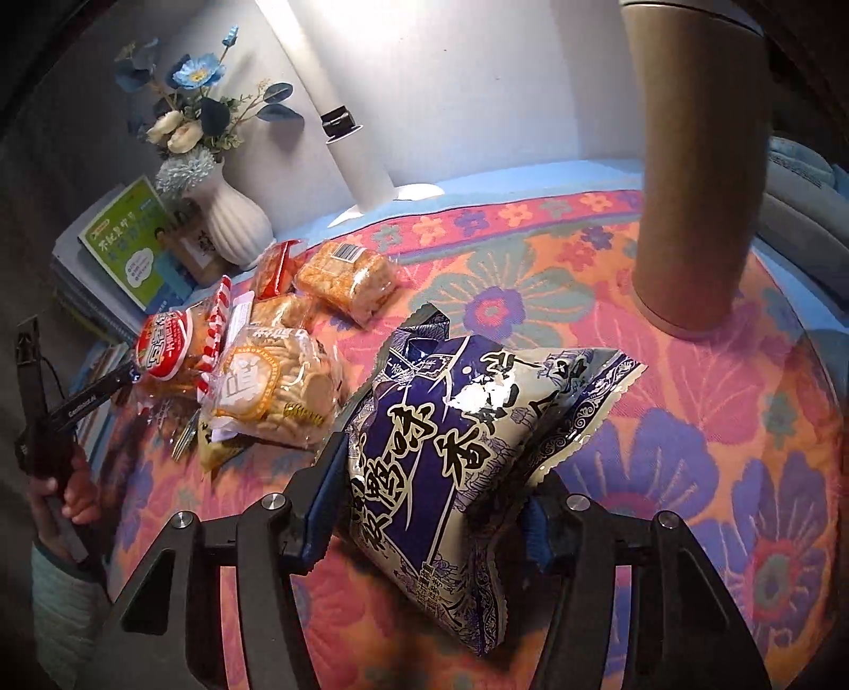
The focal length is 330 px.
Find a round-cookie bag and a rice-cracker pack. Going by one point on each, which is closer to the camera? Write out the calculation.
Round-cookie bag: pixel (270, 393), depth ~ 16.2 cm
Rice-cracker pack: pixel (345, 281), depth ~ 22.6 cm
Comparison: 16.2 < 22.6
Closer: round-cookie bag
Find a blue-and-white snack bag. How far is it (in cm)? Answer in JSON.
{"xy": [451, 424], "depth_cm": 8.2}
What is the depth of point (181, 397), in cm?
22.3
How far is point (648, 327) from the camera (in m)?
0.15
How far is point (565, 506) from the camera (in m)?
0.07
